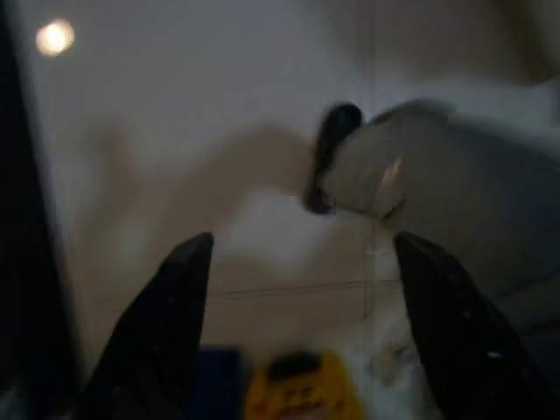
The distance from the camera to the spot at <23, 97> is 22 in.
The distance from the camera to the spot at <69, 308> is 25 in.
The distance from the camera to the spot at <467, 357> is 3 in.
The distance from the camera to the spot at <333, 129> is 23 in.
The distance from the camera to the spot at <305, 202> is 25 in.
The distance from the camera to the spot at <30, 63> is 22 in.
